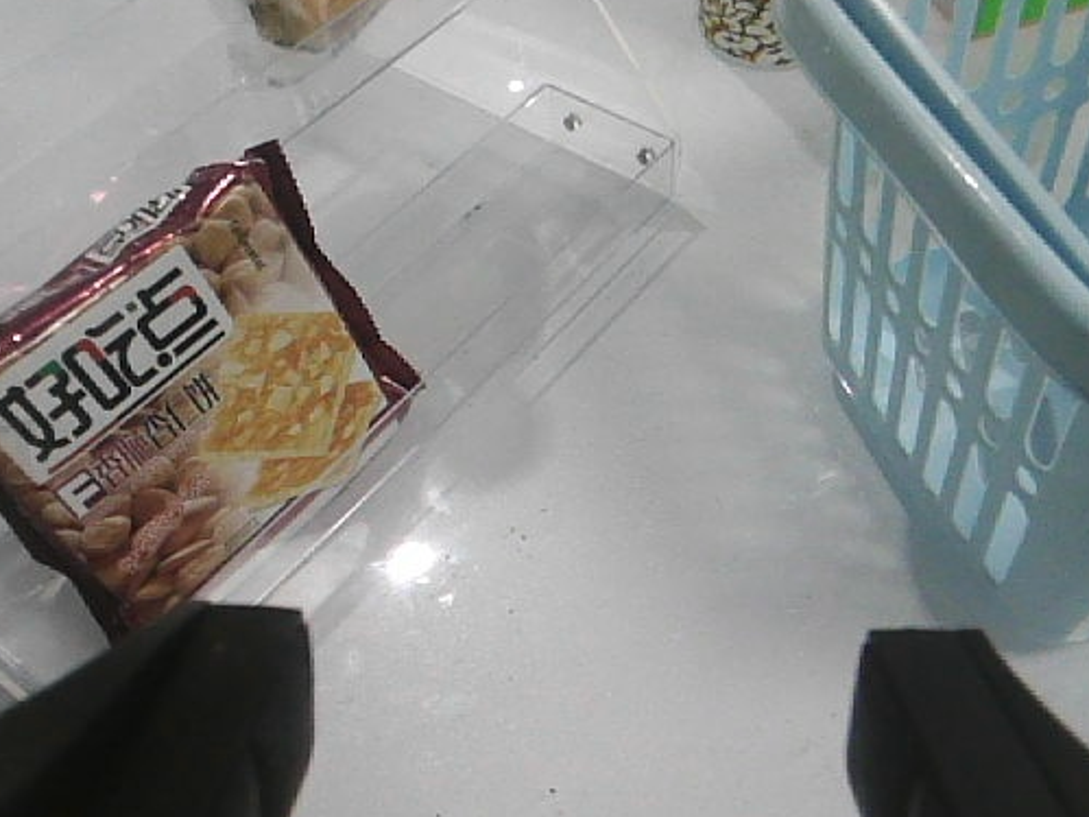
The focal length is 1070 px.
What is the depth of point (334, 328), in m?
0.395
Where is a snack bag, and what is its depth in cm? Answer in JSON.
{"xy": [197, 376], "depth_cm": 35.6}
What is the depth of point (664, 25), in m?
0.603
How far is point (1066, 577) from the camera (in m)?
0.328
